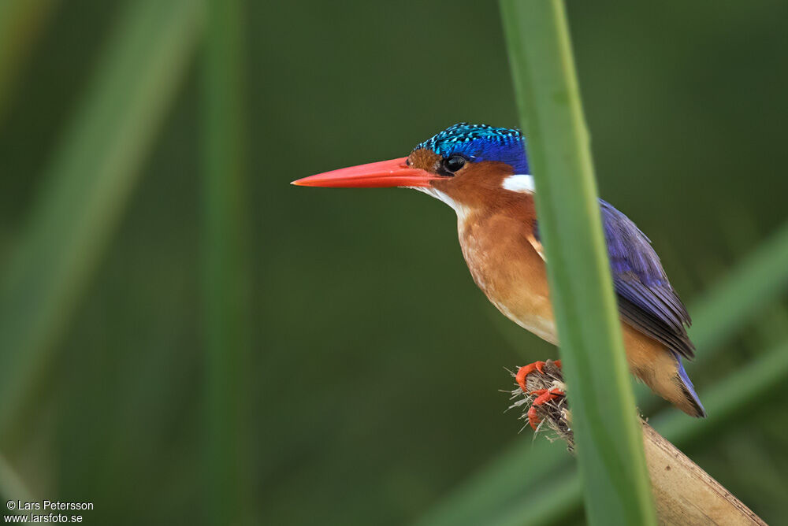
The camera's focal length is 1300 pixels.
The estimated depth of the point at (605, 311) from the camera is 9.2 inches.
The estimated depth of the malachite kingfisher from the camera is 13.1 inches.
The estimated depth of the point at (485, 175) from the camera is 13.8 inches.
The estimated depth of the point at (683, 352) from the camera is 12.7 inches.
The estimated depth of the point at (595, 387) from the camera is 9.2 inches.
